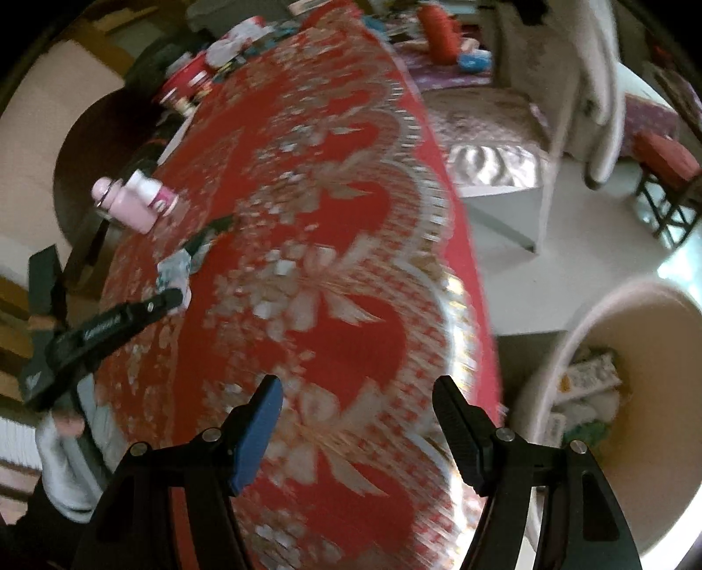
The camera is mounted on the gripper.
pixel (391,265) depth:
0.170 metres.
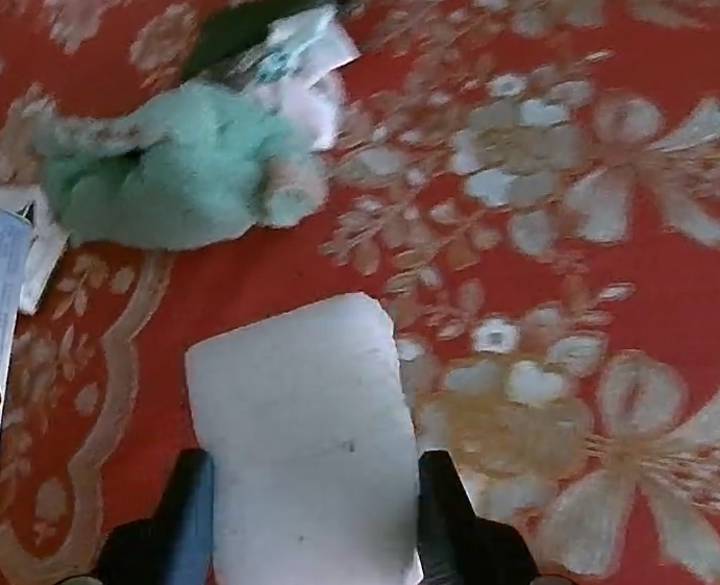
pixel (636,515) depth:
0.162 metres.
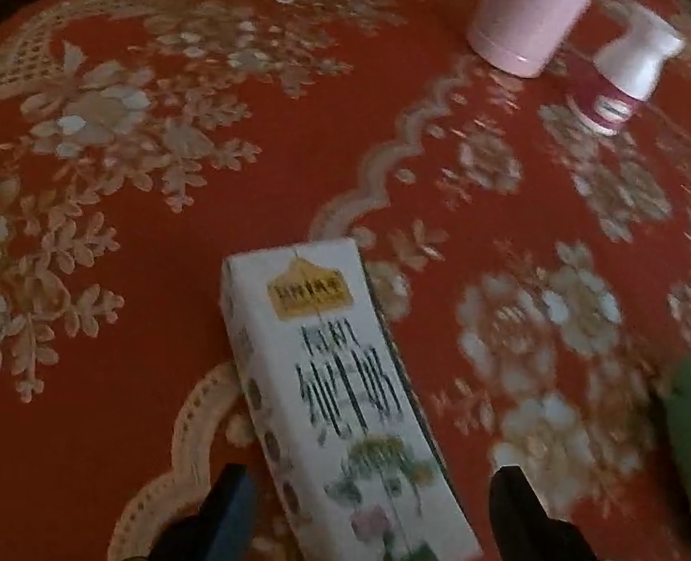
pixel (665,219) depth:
0.320 metres.
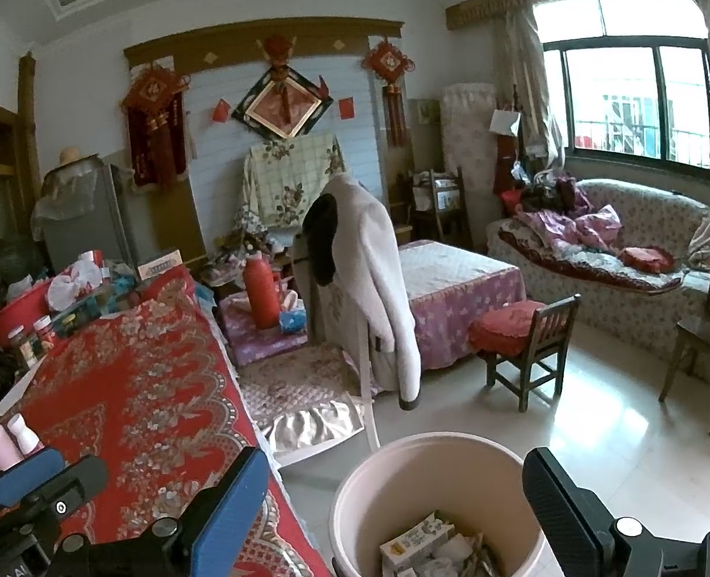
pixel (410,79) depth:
3.238 metres.
